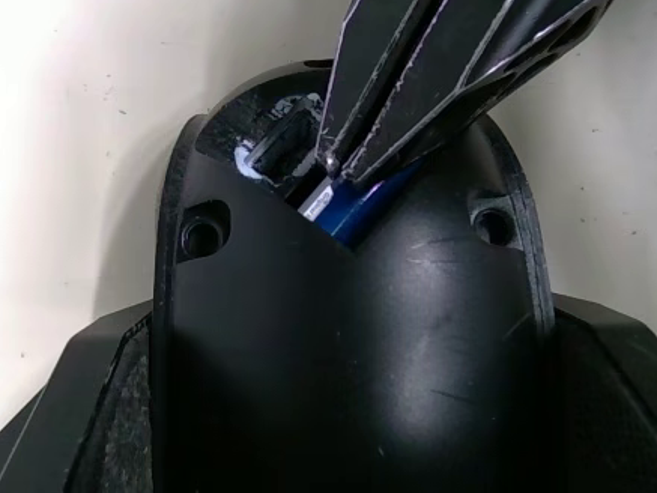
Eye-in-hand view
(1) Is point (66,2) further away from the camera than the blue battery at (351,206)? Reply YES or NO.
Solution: YES
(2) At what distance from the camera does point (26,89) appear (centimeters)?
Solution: It's roughly 12.1 cm from the lens.
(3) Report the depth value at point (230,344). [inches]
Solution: Roughly 3.2 in from the viewpoint.
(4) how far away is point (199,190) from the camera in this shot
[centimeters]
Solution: 8.4 cm, roughly.
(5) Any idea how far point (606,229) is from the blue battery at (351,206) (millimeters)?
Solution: It's about 61 mm.
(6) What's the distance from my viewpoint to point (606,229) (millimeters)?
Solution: Looks like 116 mm.
